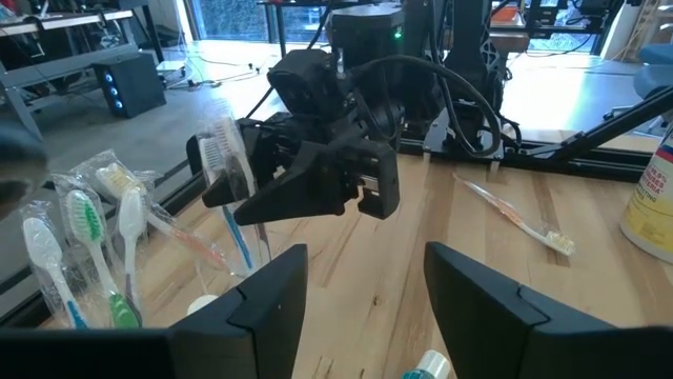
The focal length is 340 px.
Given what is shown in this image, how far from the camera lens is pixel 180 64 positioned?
13.769 ft

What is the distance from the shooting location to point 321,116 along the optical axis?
0.885 feet

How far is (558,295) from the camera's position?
1.105 feet

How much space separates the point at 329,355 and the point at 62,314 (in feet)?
0.637

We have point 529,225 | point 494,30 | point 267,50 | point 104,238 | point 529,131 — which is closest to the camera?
point 104,238

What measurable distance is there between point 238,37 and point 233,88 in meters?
1.607

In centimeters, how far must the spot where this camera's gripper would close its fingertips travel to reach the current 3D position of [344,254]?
29.1

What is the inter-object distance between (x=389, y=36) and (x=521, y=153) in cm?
37.1

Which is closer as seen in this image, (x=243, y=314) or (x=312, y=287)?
(x=243, y=314)

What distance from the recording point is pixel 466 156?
0.559 metres

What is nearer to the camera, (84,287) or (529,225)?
(84,287)

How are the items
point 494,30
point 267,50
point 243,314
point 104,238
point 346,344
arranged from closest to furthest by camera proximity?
point 243,314
point 104,238
point 346,344
point 494,30
point 267,50

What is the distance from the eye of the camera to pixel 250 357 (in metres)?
0.055

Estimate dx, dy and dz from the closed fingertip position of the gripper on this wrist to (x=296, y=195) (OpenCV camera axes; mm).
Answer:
(-41, -17, 138)

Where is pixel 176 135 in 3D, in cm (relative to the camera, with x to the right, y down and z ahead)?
(-133.9, -47.3, 279.3)

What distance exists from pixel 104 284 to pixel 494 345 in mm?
217

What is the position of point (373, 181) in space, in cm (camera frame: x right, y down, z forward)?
(2.4, -0.8, 23.2)

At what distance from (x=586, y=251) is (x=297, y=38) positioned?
490.2cm

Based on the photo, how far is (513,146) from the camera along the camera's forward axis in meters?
0.555

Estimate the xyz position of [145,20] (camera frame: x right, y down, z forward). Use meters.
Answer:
(-2.139, -1.906, 3.734)

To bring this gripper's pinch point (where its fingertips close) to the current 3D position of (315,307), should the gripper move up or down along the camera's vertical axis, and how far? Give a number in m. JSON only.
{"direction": "down", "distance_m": 0.094}

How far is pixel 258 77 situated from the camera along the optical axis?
418.8 centimetres

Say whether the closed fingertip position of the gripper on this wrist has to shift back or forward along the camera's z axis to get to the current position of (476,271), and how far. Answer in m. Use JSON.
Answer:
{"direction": "back", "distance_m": 0.027}

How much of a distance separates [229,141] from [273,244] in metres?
0.199

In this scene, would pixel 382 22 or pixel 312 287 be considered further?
pixel 312 287

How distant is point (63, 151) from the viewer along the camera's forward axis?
2.612 meters

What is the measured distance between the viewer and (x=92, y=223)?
0.190 m
